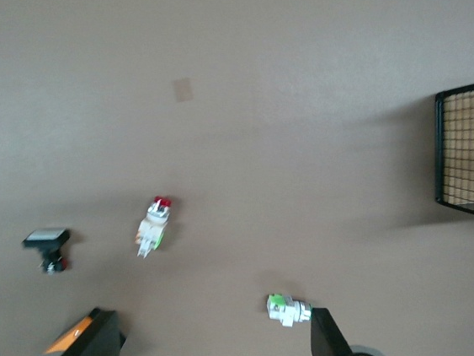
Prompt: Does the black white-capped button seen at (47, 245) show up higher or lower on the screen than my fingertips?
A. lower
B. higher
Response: B

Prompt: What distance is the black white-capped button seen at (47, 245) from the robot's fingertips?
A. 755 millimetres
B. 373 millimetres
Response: B

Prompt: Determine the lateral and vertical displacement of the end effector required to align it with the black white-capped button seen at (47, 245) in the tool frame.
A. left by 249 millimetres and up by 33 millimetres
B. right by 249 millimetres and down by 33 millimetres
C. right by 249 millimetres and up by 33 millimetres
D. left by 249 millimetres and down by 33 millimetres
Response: D

